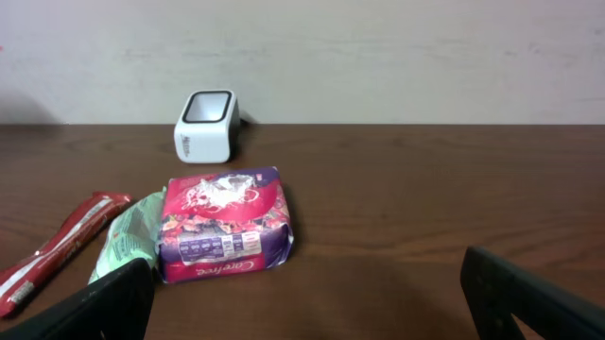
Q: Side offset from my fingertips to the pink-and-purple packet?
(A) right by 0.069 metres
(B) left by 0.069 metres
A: B
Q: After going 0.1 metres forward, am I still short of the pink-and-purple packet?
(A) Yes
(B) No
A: A
